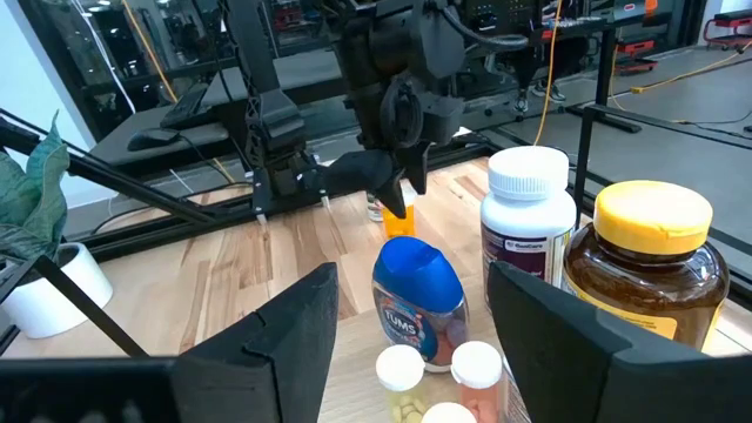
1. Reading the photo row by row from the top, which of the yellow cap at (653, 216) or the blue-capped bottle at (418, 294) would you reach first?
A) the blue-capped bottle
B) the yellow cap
B
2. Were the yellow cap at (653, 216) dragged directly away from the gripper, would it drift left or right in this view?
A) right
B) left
A
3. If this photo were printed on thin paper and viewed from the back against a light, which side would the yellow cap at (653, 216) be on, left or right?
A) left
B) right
A
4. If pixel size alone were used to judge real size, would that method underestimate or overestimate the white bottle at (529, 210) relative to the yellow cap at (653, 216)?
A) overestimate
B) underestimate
B
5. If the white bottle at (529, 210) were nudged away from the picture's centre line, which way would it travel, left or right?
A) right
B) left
A
